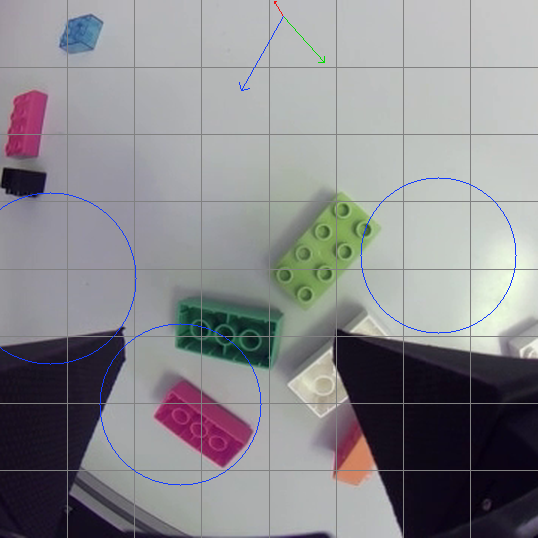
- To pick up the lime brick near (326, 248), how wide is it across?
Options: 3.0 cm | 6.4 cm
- 3.0 cm
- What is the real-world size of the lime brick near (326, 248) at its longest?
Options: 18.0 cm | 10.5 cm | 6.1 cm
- 6.1 cm
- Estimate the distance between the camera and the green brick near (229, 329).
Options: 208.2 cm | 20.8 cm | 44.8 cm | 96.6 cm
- 20.8 cm
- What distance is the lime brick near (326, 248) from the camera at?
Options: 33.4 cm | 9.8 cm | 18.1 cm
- 18.1 cm
